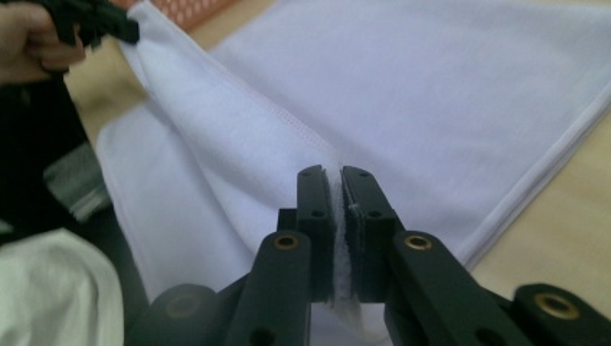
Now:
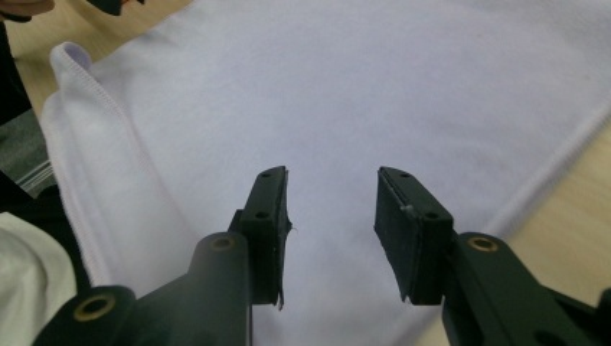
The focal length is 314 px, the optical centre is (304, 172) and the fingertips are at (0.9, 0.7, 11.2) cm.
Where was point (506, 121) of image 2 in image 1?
[504, 122]
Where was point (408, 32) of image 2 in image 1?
[413, 51]
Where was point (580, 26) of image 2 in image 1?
[571, 35]
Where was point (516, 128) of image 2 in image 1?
[513, 127]
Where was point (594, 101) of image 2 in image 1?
[585, 99]
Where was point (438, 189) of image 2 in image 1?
[443, 185]
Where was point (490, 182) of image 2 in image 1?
[490, 176]
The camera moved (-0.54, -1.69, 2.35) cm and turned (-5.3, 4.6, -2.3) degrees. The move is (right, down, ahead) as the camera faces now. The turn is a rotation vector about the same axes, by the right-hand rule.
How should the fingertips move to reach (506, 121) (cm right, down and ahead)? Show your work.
Same point in image 1: (504, 122)
Lens distortion: small
With the camera's turn undone = (504, 122) rotated by (5.3, -4.6, 2.3) degrees = (476, 102)
Parallax in x = 476 − 506 = -30 px
Pixels from centre = 476 − 304 = 172 px
Depth = (focal length × move right − pixels from centre × move ahead) / parallax = (314 × (-0.54) − 172 × 2.35) / (-30) = (-169.56 − 404.2) / (-30) = -573.76 / (-30) = 19.1 cm
Right of the camera = (x − centre x) × depth / focal length = (506 − 304) × 19.1 / 314 = 12.3 cm
Down from the camera = (y − centre y) × depth / focal length = (121 − 172) × 19.1 / 314 = -3.1 cm
Offset = (right, down, depth) − fingertips = (12.3, -3.1, 19.1) − (0.9, 0.7, 11.2) = (11.4, -3.8, 7.9) cm
Would the fingertips close on that exact spot? no
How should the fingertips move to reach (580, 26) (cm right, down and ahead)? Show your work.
Same point in image 1: (571, 35)
Lens distortion: small
With the camera's turn undone = (571, 35) rotated by (5.3, -4.6, 2.3) degrees = (546, 19)
Parallax in x = 546 − 580 = -34 px
Pixels from centre = 546 − 304 = 242 px
Depth = (focal length × move right − pixels from centre × move ahead) / parallax = (314 × (-0.54) − 242 × 2.35) / (-34) = (-169.56 − 568.7) / (-34) = -738.26 / (-34) = 21.7 cm
Right of the camera = (x − centre x) × depth / focal length = (580 − 304) × 21.7 / 314 = 19.1 cm
Down from the camera = (y − centre y) × depth / focal length = (26 − 172) × 21.7 / 314 = -10.1 cm
Offset = (right, down, depth) − fingertips = (19.1, -10.1, 21.7) − (0.9, 0.7, 11.2) = (18.2, -10.8, 10.5) cm
Would the fingertips close on that exact spot? no
